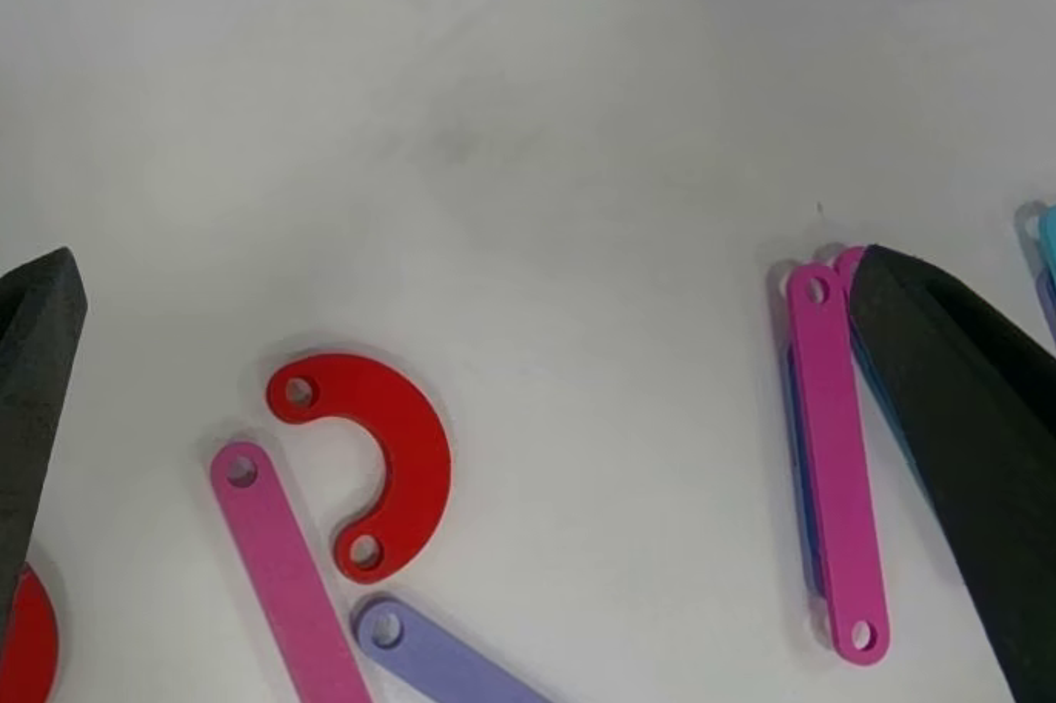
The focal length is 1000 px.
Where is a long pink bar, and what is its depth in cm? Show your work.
Position in the image: (819, 317)
Endpoints: (809, 263), (861, 663)
Apparent size = √((861 - 809)² + (663 - 263)²) = 403 px
Real size ≈ 13.0 cm
Depth = focal length × real size / apparent size = 1000 × 13.0 / 403 = 32.3 cm
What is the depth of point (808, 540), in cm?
32.7
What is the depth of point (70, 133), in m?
0.29
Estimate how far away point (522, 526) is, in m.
0.31
